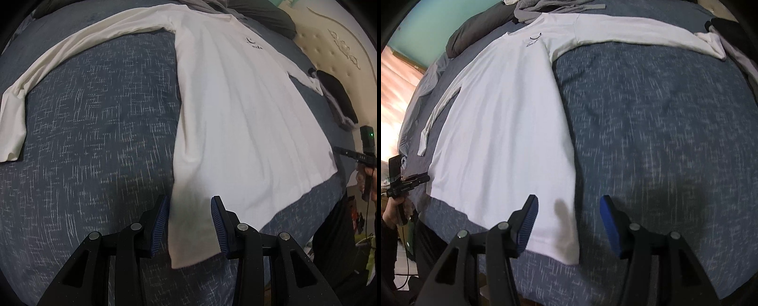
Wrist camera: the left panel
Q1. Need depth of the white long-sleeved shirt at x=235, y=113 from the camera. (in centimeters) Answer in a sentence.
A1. Seen from the camera, the white long-sleeved shirt at x=235, y=113 lies at a depth of 17.5 cm.

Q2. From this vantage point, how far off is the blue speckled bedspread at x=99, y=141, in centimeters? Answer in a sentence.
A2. From where the picture was taken, the blue speckled bedspread at x=99, y=141 is about 11.5 cm away.

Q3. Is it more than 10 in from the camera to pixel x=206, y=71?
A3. No

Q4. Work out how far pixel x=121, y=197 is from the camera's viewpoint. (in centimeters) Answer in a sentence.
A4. Pixel x=121, y=197 lies at roughly 10.6 cm from the camera.

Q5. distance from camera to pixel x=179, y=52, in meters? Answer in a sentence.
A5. In camera coordinates, pixel x=179, y=52 has a depth of 0.179 m.

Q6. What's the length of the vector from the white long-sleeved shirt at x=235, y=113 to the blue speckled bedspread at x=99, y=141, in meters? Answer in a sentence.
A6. A straight line from the white long-sleeved shirt at x=235, y=113 to the blue speckled bedspread at x=99, y=141 would be 0.162 m long.

